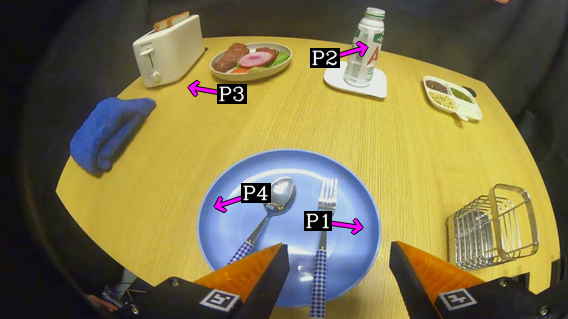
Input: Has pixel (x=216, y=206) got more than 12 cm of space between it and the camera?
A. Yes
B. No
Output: A
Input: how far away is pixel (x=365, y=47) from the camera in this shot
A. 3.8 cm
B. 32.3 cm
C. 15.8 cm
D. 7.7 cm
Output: B
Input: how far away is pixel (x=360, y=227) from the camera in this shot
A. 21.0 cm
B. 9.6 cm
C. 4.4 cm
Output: A
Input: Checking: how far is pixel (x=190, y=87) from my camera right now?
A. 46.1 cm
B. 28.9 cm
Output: A
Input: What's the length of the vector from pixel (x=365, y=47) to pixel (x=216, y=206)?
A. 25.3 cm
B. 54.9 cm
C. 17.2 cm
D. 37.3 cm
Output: D
